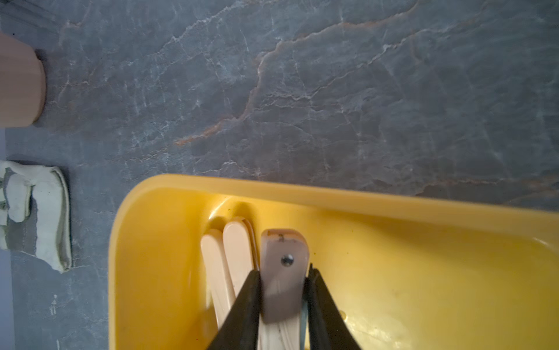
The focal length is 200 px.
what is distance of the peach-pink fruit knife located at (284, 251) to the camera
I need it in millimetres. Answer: 81 millimetres
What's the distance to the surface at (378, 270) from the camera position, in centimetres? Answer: 11.3 centimetres
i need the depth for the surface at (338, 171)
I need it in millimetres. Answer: 122 millimetres
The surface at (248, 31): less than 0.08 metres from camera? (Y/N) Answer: N
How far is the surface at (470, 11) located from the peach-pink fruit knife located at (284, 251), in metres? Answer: 0.139 metres
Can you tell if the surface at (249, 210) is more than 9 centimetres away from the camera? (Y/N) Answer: Y
